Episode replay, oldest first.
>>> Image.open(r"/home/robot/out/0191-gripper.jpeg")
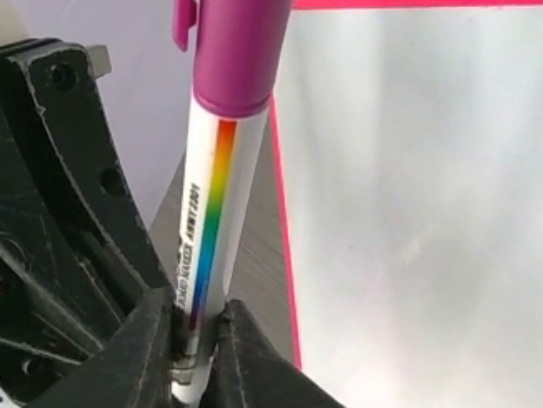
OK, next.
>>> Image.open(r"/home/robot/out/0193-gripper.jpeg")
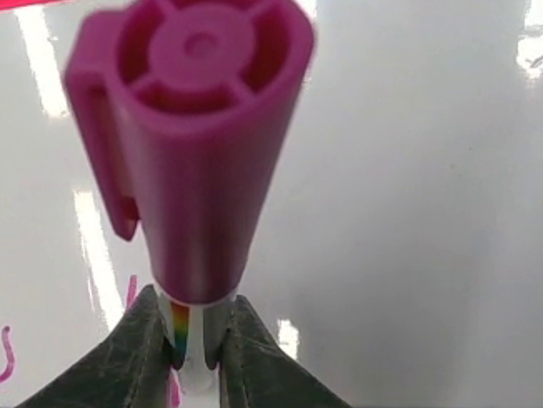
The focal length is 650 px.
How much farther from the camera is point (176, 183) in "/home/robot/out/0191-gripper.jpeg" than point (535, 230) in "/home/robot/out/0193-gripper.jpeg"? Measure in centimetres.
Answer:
61.4 centimetres
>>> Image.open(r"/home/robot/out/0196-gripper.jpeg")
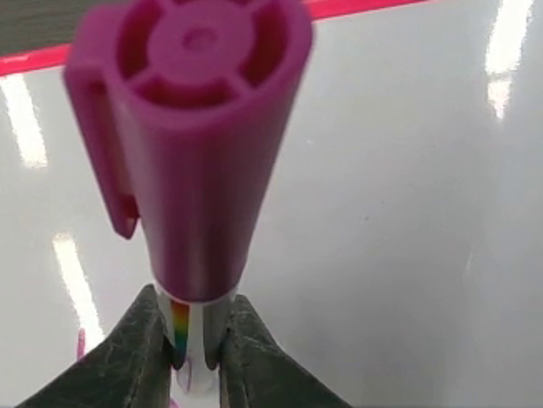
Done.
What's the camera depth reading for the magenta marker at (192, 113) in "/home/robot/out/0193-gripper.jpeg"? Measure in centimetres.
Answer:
4.4 centimetres
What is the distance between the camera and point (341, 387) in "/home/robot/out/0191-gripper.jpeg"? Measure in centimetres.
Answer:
37.1 centimetres
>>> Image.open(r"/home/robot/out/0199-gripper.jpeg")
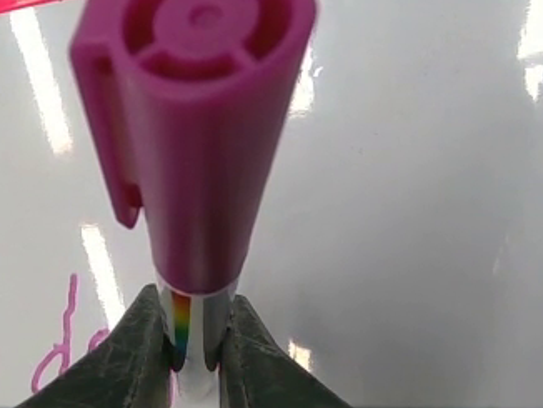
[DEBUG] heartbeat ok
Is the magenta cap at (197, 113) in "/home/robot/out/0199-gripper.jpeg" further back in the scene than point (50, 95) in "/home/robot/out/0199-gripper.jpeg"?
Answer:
no
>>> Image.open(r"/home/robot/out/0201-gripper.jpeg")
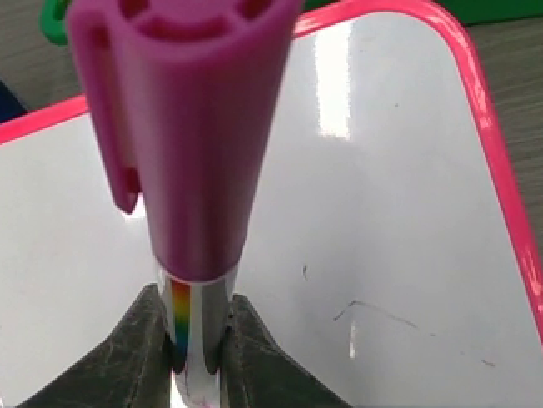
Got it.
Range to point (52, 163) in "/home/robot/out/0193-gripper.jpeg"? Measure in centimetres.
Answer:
19.2 centimetres
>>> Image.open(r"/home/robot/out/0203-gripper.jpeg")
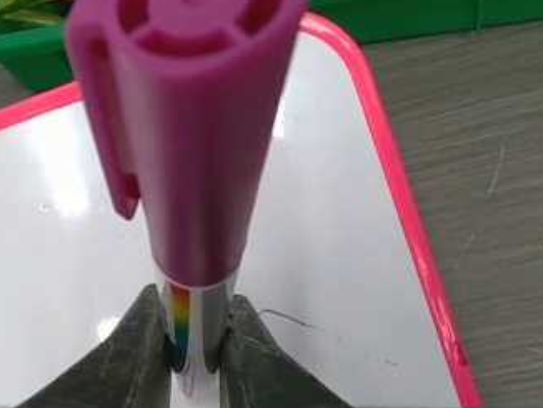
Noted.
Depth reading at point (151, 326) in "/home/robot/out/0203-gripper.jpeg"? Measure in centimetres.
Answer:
11.4 centimetres
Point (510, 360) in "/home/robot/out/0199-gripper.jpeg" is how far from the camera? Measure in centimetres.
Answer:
16.2 centimetres
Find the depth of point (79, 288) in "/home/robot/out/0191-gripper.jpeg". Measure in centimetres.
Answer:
16.4 centimetres
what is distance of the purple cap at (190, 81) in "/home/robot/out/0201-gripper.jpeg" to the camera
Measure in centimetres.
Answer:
4.4 centimetres
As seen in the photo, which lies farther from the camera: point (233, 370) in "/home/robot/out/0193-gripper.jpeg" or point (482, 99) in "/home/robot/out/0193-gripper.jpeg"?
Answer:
point (482, 99) in "/home/robot/out/0193-gripper.jpeg"
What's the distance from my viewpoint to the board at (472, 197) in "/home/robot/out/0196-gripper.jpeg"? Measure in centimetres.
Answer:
16.7 centimetres
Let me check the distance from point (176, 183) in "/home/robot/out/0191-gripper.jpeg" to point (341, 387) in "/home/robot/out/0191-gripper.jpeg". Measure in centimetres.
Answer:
45.0 centimetres
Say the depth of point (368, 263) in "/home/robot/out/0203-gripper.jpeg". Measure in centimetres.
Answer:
19.1 centimetres
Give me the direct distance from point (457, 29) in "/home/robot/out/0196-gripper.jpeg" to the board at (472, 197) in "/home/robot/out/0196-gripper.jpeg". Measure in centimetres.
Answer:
4.1 centimetres
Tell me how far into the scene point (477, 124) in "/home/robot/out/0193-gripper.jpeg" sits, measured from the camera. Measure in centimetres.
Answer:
16.0 centimetres
